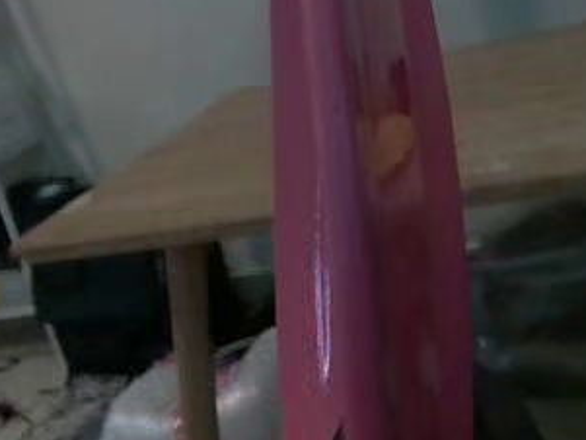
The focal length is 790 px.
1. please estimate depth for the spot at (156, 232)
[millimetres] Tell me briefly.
The spot at (156, 232) lies at roughly 759 mm from the camera.
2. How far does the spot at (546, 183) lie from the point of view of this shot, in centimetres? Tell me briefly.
The z-distance from the camera to the spot at (546, 183) is 60.8 cm.
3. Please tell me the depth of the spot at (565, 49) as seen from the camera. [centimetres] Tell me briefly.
The camera is separated from the spot at (565, 49) by 97.8 cm.
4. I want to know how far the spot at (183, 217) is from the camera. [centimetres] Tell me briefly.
In camera coordinates, the spot at (183, 217) has a depth of 75.7 cm.
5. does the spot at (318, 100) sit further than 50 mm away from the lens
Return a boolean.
True
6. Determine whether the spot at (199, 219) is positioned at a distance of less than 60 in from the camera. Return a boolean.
True
